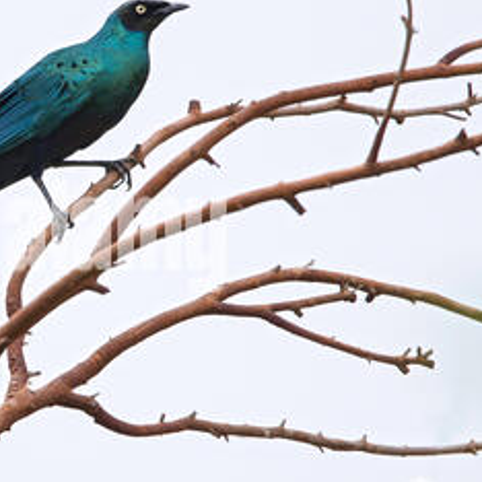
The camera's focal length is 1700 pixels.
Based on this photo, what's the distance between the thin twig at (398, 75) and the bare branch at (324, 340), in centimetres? Somewhere around 19cm.
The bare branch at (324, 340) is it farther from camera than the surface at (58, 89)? No.
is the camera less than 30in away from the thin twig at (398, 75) No.
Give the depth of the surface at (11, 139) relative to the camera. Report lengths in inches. I'd say 57in.
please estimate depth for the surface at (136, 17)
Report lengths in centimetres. 151cm, roughly.
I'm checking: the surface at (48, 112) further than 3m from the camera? No.
